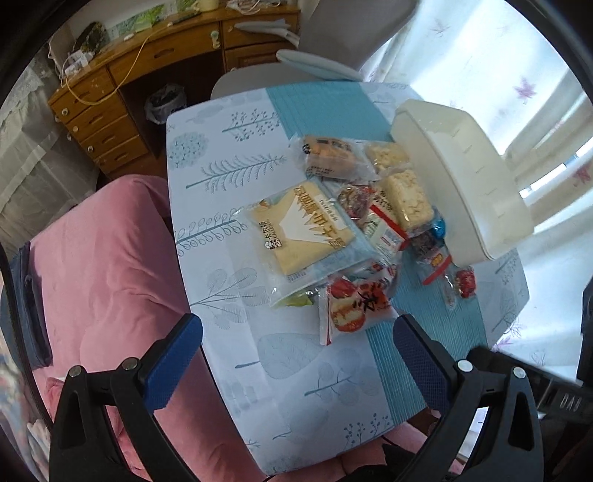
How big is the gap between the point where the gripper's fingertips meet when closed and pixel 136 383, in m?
0.094

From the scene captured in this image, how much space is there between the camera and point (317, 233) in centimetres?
25.8

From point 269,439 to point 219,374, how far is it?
11.4 cm

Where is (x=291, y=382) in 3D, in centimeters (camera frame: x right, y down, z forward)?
(-0.5, 16.4, 25.3)

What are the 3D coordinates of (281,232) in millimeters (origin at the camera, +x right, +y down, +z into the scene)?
(-15, -22, 258)

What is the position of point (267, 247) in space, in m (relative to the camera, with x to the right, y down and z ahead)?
(-0.030, -0.005, 0.246)

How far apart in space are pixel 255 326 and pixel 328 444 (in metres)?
0.200

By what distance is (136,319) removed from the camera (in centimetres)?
37.1

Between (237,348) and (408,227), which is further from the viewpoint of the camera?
(408,227)

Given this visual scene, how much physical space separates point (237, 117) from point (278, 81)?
524 mm

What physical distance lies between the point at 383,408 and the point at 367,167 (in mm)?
348

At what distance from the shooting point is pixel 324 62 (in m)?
0.383

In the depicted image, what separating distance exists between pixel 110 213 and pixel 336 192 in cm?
51.6

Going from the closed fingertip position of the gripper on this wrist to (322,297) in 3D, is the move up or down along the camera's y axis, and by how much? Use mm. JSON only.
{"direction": "down", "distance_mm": 23}

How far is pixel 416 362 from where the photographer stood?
84 mm

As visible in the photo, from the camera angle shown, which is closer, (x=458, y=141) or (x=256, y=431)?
(x=256, y=431)

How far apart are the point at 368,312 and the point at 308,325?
80mm

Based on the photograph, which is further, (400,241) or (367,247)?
(400,241)

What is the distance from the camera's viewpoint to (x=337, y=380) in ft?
0.843

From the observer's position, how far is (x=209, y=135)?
0.352 m

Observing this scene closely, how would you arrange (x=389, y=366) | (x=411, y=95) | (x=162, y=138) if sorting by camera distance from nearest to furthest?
(x=389, y=366), (x=411, y=95), (x=162, y=138)

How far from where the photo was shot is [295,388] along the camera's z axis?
251 millimetres

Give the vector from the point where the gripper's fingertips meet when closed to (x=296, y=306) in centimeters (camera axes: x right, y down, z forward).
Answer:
(0.2, 3.4, 15.1)

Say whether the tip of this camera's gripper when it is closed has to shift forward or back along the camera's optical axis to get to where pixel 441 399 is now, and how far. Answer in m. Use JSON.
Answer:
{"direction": "back", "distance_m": 0.072}

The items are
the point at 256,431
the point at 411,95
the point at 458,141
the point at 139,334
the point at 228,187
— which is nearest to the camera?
the point at 256,431

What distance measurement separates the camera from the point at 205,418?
35.7cm

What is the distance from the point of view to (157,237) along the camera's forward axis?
0.491 metres
